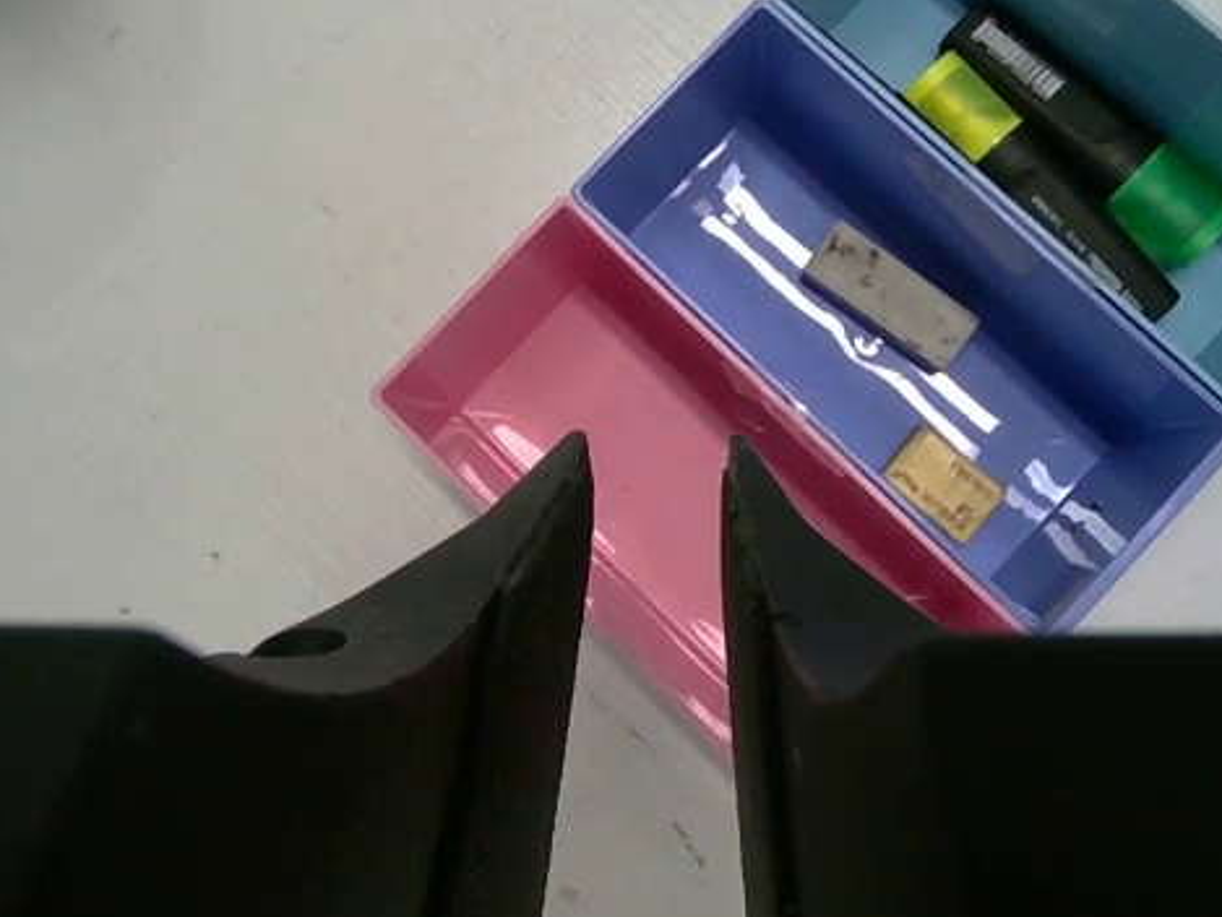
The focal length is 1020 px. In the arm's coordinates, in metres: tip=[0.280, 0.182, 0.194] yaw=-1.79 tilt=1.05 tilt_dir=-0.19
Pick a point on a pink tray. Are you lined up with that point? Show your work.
Pink tray: pixel (569, 337)
Going straight down, the gripper lands at: (713, 490)
Gap right in the image ≈ -0.046 m
Gap up in the image ≈ 0.049 m
Image right, in the arm's axes = (cos(yaw), sin(yaw)) = (cos(-1.79), sin(-1.79)) = (-0.217, -0.976)
Image up, in the arm's axes = (-sin(yaw), cos(yaw)) = (0.976, -0.217)
Move = gap right · image right + gap up · image up = -0.046 · (-0.217, -0.976) + 0.049 · (0.976, -0.217) = (0.058, 0.034) m
Target = tip + move = (0.280, 0.182) + (0.058, 0.034) = (0.338, 0.216) m
Distance to move = √(0.058² + 0.034²) = 0.067 m
Lined up (within 0.02 m)? 0.067 ≥ 0.02, so no
